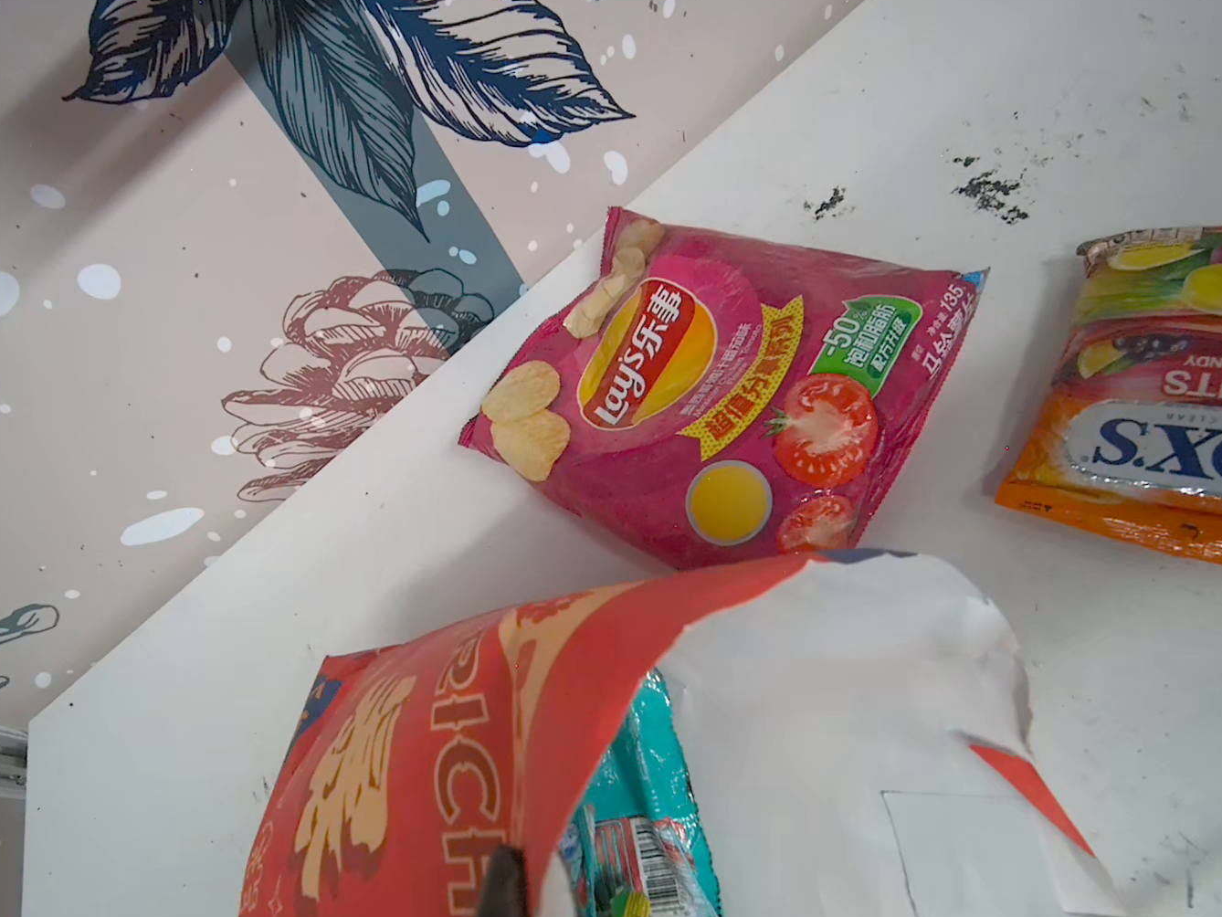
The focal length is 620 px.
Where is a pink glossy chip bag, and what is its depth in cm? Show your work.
Location: (712, 410)
Edges: (632, 543), (791, 246)
Apparent size = sqrt((791 - 632)^2 + (543 - 246)^2) = 337 px
Physical size: about 18.7 cm
Depth = focal length * physical size / apparent size = 620 * 18.7 / 337 = 34.4 cm
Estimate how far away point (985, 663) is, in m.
0.173
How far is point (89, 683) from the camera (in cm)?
55.6
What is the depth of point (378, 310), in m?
0.503
